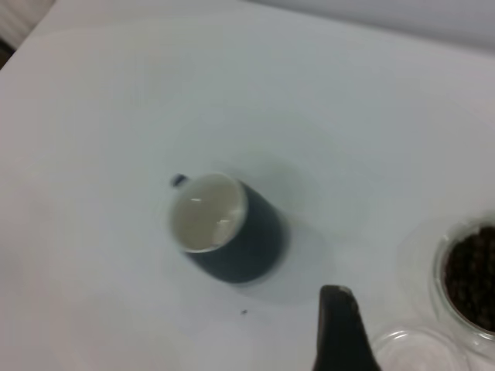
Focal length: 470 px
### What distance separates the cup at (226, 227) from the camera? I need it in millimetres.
393 mm

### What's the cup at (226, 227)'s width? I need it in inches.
4.2 in

